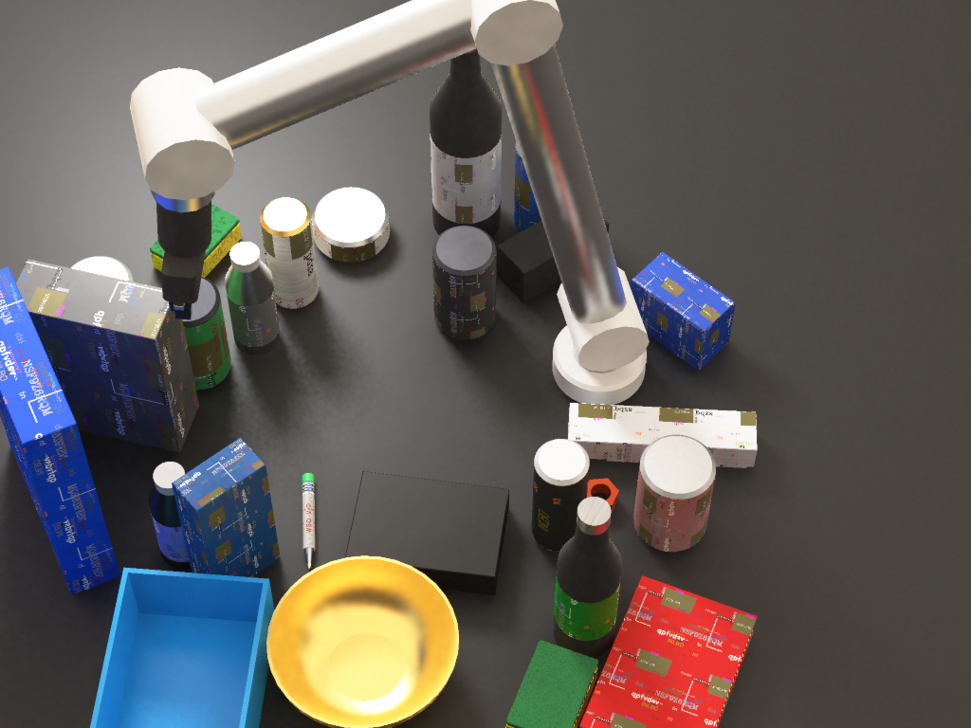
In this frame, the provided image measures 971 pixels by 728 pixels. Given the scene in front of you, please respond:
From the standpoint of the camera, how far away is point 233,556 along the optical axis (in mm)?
2057

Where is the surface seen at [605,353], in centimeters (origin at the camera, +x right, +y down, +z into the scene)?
(12.2, -1.1, 215.8)

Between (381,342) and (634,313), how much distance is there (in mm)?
292

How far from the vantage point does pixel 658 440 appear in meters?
2.075

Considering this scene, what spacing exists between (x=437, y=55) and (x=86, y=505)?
0.564 meters

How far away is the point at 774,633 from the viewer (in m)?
2.078

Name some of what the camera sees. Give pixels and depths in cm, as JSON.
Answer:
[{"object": "bottle", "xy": [588, 583], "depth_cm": 194.2}]

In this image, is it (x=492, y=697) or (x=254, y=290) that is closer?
(x=492, y=697)

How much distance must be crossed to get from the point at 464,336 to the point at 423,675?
0.401m

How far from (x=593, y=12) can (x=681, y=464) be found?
0.719 meters

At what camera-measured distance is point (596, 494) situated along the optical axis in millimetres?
2168

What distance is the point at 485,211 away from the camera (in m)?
2.309

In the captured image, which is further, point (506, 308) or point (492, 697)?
point (506, 308)

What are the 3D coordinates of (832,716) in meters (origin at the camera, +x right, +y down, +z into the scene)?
(0.331, 0.336, 2.027)

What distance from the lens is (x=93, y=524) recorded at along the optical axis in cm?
202.0

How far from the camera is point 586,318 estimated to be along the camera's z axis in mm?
2129

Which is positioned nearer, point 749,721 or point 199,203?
point 199,203

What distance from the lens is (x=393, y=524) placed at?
6.901ft
